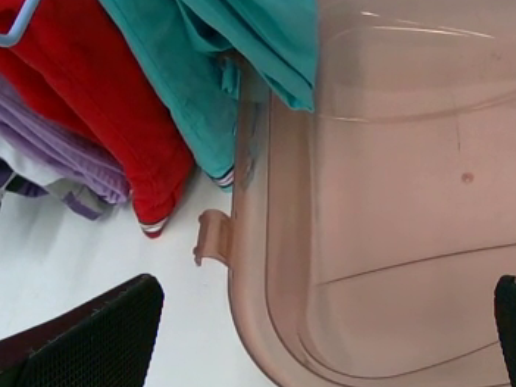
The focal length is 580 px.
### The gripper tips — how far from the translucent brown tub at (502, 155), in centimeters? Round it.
37 cm

